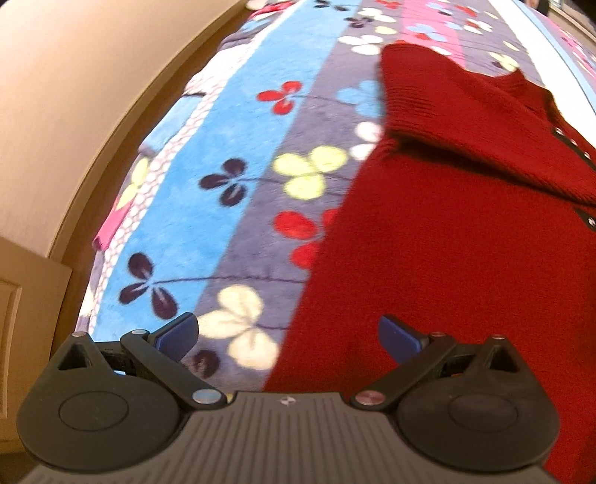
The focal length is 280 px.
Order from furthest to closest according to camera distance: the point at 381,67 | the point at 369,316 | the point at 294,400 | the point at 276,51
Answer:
1. the point at 276,51
2. the point at 381,67
3. the point at 369,316
4. the point at 294,400

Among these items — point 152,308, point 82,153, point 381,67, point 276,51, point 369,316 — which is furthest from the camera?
point 82,153

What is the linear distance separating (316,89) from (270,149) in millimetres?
109

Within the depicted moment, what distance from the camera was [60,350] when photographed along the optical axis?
68mm

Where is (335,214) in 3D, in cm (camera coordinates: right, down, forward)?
(3.7, -2.9, 22.1)

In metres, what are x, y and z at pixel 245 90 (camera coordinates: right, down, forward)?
(-0.055, -0.198, 0.300)

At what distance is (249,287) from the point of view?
21.8cm

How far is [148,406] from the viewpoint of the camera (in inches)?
2.03

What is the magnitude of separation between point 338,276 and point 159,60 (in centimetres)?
135.5

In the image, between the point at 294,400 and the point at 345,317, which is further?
the point at 345,317

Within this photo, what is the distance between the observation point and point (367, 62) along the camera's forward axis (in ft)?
1.012

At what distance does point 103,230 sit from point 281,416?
29.7 centimetres

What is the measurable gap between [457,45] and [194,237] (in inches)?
20.98

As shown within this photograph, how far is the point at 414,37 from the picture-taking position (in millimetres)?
335

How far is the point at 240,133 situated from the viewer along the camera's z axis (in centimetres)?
27.5

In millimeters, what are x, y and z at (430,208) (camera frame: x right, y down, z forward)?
(120, -35, 213)

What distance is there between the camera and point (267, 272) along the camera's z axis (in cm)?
22.1

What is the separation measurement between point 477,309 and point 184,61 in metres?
1.539

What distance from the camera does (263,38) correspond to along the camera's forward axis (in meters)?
0.345

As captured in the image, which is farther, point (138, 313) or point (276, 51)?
point (276, 51)

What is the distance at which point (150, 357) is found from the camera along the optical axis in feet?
0.247

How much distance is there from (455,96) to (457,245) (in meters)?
0.176

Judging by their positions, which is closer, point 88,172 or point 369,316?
point 369,316
